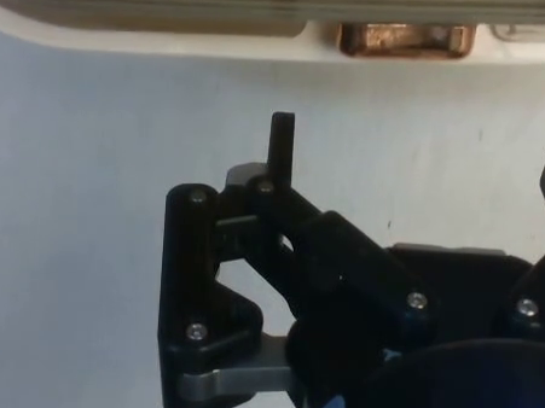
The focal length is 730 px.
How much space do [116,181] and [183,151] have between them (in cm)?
4.2

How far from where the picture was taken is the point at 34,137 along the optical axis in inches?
16.10

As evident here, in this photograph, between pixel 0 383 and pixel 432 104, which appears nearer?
pixel 432 104

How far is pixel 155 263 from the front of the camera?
43.3cm

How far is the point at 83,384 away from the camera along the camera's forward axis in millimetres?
464

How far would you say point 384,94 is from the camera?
395mm

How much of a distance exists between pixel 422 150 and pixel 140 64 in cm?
15.7

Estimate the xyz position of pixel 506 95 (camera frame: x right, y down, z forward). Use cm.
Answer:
(12.5, -5.8, 39.3)

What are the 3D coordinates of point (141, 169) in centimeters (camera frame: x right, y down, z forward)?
(-7.2, -1.9, 41.3)

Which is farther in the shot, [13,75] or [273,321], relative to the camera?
[273,321]

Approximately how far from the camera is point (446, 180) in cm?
41.0

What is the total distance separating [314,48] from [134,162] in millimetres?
116

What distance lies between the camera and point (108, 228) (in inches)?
16.77

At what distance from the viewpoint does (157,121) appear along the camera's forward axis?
40.3cm

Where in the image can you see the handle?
(406, 40)

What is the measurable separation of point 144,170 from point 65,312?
0.341 feet

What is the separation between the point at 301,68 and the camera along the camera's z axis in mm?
391
